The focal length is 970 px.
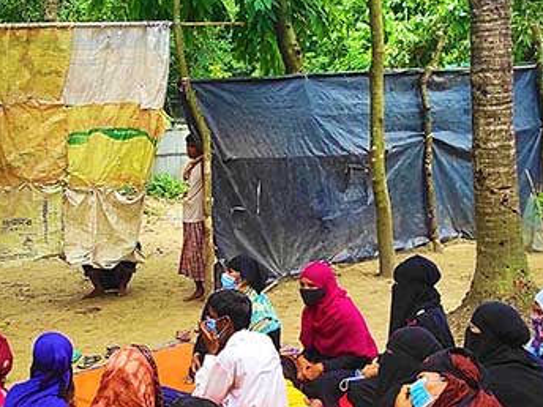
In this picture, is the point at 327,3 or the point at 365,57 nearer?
the point at 327,3

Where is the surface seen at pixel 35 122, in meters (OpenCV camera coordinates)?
(-1.74, -0.60, 7.12)

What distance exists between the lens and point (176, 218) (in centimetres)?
1399

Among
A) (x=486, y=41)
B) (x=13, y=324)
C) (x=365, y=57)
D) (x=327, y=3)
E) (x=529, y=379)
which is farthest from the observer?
(x=365, y=57)

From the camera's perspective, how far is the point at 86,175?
748cm

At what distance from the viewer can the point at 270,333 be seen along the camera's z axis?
577cm

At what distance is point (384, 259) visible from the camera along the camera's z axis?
8.79m

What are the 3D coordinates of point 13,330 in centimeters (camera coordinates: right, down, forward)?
(-199, 98, 737)

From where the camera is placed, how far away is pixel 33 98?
23.2 ft

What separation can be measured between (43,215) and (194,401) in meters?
4.57

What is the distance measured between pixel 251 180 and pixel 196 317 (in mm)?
1375

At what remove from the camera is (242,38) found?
29.3 feet

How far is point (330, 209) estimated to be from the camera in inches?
358

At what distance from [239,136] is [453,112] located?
116 inches

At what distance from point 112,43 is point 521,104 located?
5232 mm

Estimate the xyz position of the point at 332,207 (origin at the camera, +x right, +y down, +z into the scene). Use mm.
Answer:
(565, 38, 9115)

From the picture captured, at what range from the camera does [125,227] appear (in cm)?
778

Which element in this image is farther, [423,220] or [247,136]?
[423,220]

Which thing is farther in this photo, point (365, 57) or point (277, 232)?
point (365, 57)

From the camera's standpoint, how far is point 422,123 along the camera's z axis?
9.90 meters

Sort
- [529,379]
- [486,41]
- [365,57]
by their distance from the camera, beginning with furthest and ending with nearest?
[365,57]
[486,41]
[529,379]

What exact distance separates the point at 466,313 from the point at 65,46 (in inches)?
137

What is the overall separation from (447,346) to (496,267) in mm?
1668
